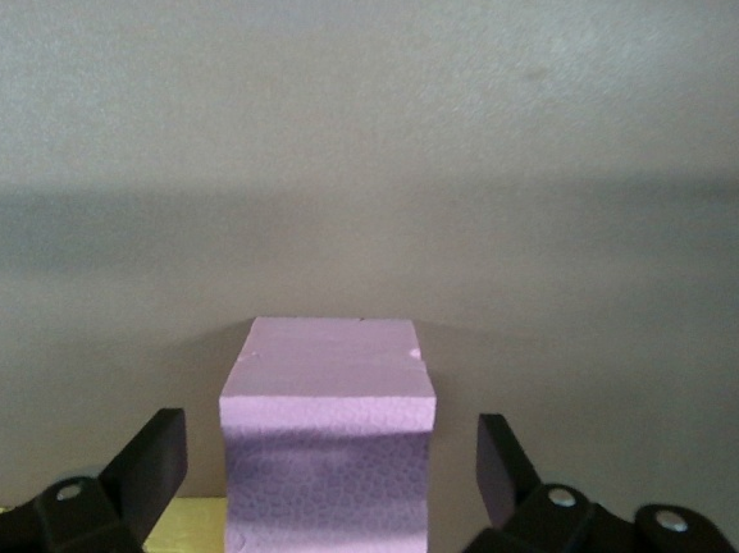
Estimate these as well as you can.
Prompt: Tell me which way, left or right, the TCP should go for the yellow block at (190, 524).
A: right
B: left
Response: B

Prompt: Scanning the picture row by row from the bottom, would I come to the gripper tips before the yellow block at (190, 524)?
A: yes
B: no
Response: B

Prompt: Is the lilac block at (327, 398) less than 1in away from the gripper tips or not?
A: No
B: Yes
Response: A

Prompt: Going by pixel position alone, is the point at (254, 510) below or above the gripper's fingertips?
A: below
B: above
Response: A

